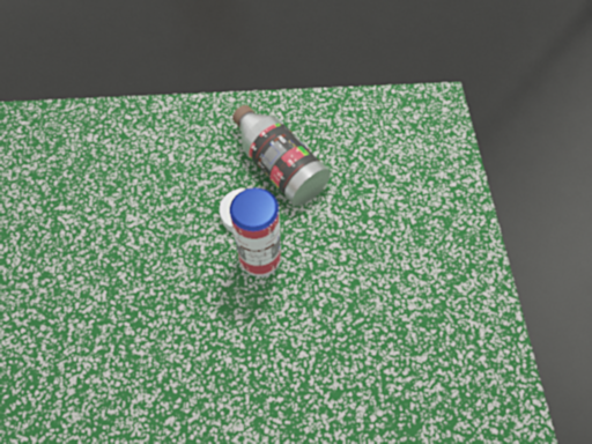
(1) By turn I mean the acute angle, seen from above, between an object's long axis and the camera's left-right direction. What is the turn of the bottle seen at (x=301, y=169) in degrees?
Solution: 51
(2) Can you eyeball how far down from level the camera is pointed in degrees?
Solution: 62
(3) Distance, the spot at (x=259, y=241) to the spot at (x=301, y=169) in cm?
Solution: 13.4
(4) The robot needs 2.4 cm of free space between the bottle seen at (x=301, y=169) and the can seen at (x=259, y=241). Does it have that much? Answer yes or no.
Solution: yes
